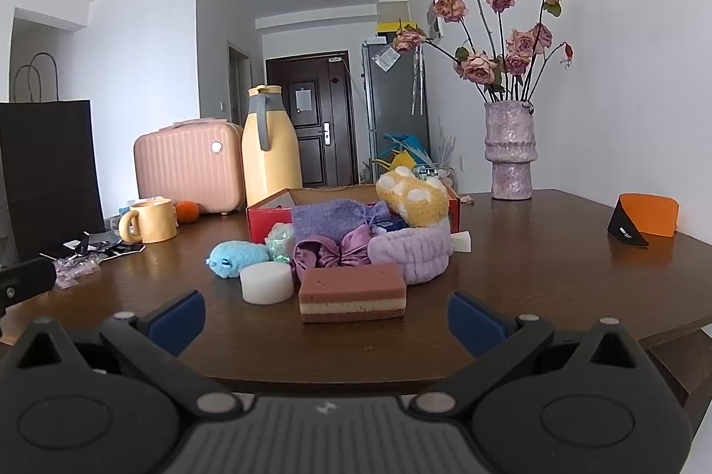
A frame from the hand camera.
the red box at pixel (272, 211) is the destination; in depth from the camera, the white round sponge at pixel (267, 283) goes farther
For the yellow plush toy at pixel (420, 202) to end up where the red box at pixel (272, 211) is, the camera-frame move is 19.8cm left, 1.4cm down and 13.6cm forward.
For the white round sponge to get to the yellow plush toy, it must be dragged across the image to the right.
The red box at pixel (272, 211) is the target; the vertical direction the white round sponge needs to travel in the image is up.
